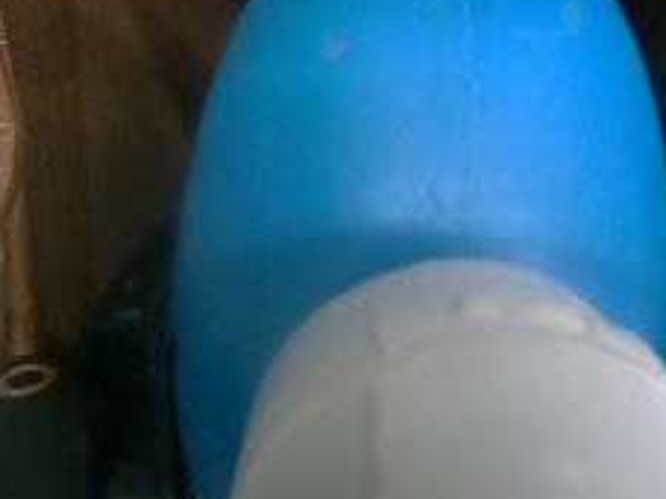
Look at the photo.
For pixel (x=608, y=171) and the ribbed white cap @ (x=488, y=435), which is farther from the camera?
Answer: Pixel (x=608, y=171).
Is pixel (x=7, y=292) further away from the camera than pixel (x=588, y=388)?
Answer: Yes.
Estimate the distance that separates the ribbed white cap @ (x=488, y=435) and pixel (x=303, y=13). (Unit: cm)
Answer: Around 4.8 centimeters.
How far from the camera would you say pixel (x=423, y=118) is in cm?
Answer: Around 6.7 centimeters.
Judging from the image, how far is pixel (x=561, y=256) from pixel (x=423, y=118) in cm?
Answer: Around 2.1 centimeters.
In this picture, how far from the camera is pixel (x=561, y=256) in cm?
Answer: Around 7.0 centimeters.
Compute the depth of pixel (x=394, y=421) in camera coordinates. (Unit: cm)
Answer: Around 5.1 centimeters.
